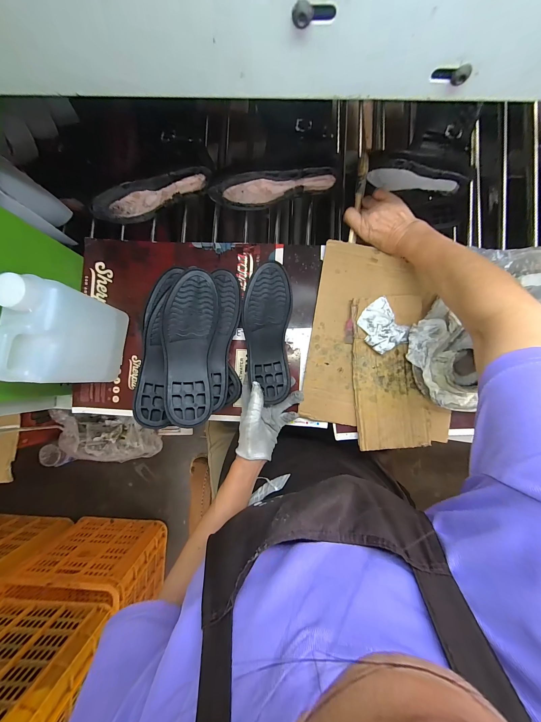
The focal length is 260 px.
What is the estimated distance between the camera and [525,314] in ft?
0.798

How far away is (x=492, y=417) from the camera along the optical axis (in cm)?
22.2

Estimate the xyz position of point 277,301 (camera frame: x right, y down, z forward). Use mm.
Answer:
(12, -107, 465)

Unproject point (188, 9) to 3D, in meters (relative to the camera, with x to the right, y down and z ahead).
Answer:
(-0.055, -0.236, 0.174)

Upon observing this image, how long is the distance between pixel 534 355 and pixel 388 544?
19.7cm

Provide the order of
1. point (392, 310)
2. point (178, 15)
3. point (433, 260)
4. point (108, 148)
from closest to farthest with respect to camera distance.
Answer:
point (178, 15) < point (433, 260) < point (392, 310) < point (108, 148)

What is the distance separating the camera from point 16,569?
37.04 inches

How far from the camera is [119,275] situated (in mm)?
494

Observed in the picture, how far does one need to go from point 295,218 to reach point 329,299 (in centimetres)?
38.5

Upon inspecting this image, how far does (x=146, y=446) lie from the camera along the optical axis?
1030 mm

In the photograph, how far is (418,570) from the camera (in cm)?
18.4

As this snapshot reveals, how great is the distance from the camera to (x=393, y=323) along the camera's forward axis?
0.435 metres

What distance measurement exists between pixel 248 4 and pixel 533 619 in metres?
0.395

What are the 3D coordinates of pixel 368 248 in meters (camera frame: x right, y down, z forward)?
(0.178, -0.205, 0.471)

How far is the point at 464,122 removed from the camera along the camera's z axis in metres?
0.503

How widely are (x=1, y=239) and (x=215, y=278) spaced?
29.0 cm

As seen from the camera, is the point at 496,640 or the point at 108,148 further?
the point at 108,148

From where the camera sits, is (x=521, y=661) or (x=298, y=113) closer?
(x=521, y=661)

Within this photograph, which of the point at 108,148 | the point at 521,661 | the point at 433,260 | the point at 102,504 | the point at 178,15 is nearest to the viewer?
the point at 521,661

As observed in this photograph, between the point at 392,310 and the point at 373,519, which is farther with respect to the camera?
the point at 392,310

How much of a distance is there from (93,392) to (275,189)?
0.503m

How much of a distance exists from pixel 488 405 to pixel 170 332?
1.296 ft

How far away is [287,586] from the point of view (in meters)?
0.202
